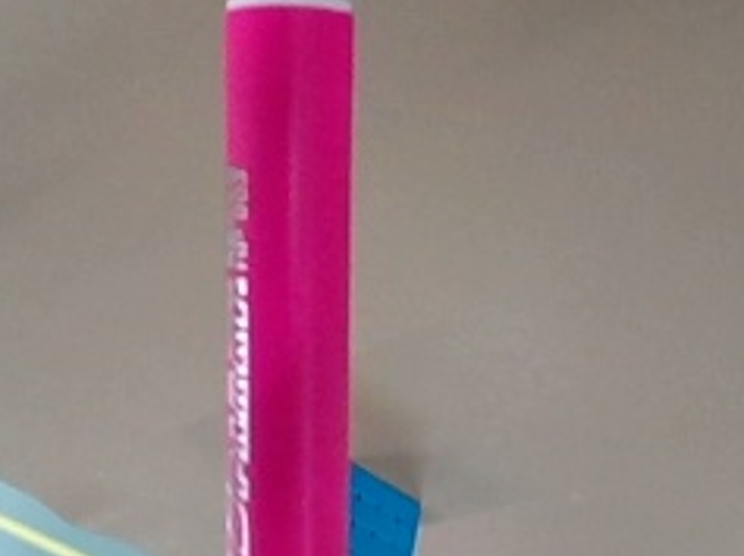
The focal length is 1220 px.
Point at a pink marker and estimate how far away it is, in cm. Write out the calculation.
Location: (290, 26)
Endpoints: (227, 483), (346, 483)
Apparent span = 346 - 227 = 119 px
Actual span ≈ 1.4 cm
Distance = focal length × actual span / apparent span = 1220 × 1.4 / 119 = 14.4 cm
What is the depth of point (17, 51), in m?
0.42
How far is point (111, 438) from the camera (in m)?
0.66
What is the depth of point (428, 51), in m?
0.39
